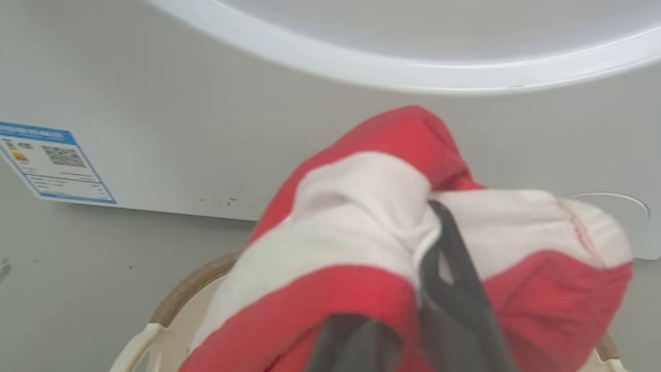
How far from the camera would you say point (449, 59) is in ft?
1.074

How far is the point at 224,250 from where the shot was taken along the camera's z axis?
517 mm

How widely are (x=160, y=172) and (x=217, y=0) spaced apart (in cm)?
18.6

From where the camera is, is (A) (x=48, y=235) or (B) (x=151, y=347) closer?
(B) (x=151, y=347)

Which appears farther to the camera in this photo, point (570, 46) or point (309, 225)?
point (570, 46)

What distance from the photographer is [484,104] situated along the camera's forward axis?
0.332 m

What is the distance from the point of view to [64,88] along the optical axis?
1.248 feet

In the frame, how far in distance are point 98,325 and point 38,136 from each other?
17.2cm

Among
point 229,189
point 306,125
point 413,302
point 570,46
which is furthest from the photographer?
point 229,189

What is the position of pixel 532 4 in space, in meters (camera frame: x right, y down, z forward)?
(0.118, -0.107, 0.290)

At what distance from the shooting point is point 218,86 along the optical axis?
0.357 m

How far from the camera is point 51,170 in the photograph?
478 millimetres

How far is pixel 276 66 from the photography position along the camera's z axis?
13.11 inches

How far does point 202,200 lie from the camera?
492 millimetres

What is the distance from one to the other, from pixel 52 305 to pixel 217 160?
21.4 cm

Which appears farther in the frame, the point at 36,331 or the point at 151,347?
the point at 36,331

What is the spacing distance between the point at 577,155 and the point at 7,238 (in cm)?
52.1

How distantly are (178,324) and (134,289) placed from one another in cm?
18.9

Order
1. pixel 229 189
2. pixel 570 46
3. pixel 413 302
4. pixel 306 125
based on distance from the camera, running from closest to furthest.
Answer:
pixel 413 302 → pixel 570 46 → pixel 306 125 → pixel 229 189

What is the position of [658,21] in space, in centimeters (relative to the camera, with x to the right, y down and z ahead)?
(19.3, -9.8, 27.7)

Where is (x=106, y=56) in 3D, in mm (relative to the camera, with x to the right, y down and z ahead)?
(-137, -81, 349)

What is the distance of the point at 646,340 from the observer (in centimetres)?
46.8

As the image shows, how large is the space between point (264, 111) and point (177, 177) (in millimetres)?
130
